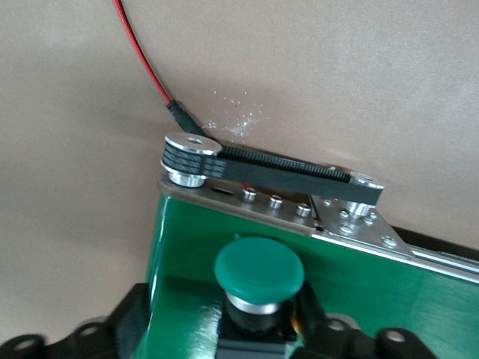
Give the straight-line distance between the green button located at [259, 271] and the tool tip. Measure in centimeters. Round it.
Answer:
5 centimeters
